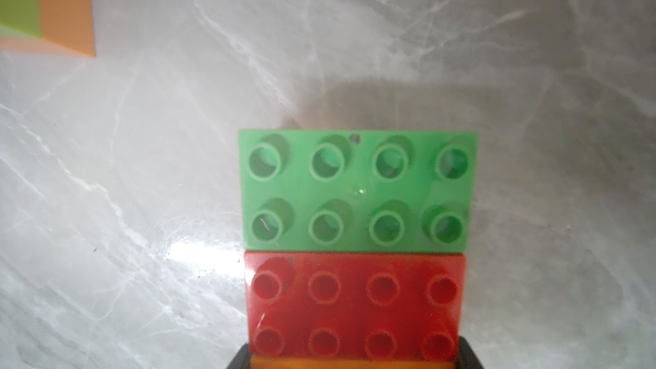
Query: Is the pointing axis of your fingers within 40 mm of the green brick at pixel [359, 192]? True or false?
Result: false
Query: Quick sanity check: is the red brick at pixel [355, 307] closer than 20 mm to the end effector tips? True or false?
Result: false
